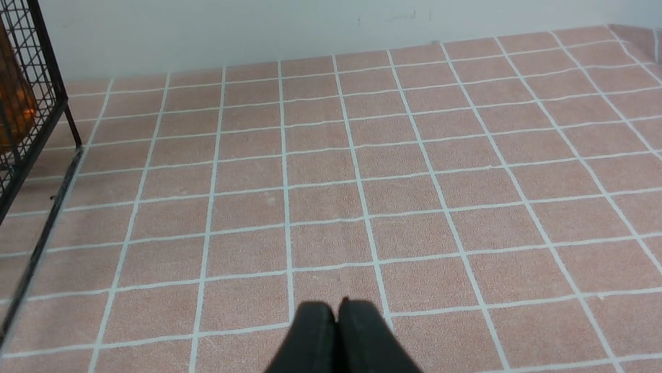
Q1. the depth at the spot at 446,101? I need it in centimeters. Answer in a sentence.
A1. The depth is 51.4 centimeters.

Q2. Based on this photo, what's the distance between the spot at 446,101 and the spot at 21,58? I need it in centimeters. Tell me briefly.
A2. Around 30.8 centimeters.

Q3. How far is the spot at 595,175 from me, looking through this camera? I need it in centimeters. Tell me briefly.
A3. Roughly 42.5 centimeters from the viewpoint.

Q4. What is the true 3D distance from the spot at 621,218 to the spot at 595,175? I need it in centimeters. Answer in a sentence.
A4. I get 4.3 centimeters.

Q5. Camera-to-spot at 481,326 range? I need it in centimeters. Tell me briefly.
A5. 33.2 centimeters.

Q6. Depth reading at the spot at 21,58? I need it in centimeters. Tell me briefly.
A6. About 43.4 centimeters.

